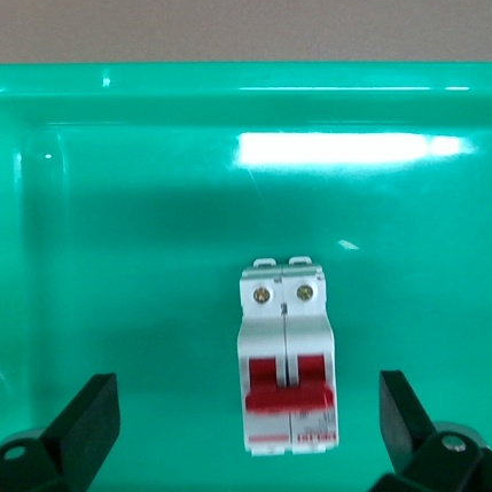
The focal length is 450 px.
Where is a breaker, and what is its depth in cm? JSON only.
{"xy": [287, 336], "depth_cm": 16.7}
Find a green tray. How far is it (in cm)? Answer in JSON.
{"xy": [462, 198], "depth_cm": 22.1}
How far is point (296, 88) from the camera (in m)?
0.19
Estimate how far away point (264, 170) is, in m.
0.22
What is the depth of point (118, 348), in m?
0.23
